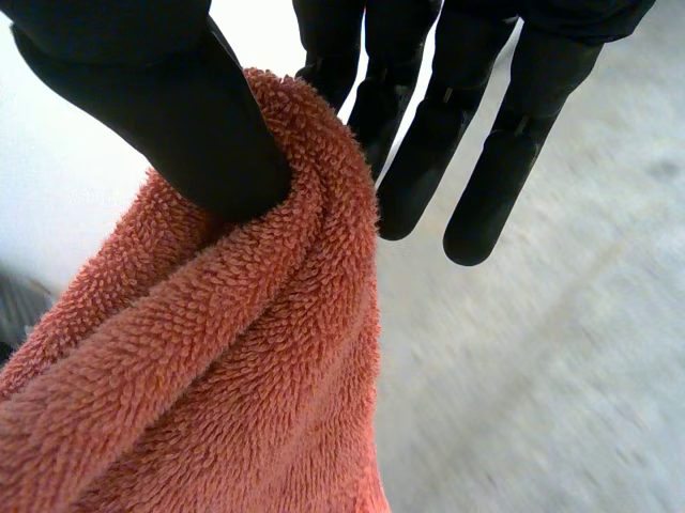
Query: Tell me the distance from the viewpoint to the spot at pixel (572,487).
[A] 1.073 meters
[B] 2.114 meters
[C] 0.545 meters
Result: C
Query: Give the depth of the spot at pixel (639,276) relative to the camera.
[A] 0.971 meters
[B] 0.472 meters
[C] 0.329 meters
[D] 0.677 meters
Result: D
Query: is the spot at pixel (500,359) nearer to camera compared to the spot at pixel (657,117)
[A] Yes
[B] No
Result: A
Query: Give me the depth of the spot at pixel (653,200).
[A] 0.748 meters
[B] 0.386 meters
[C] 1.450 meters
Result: A
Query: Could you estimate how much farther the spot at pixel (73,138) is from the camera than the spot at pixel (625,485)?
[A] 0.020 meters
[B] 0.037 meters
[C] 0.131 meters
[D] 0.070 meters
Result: C
